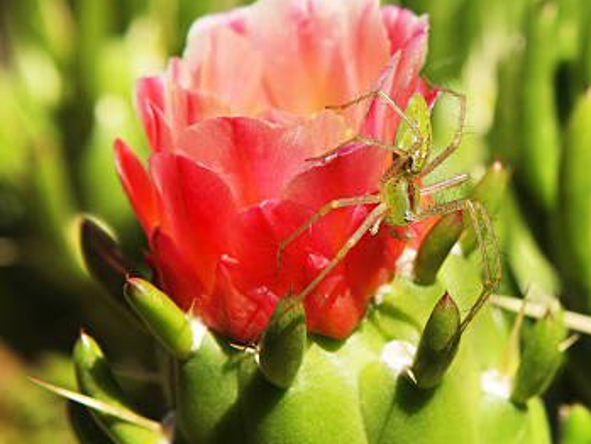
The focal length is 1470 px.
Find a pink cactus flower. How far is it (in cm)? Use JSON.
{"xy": [271, 156], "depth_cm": 18.2}
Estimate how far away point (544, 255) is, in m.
0.254
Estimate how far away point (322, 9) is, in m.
0.202
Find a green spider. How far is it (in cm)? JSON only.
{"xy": [408, 190], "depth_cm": 18.5}
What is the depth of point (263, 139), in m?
0.181
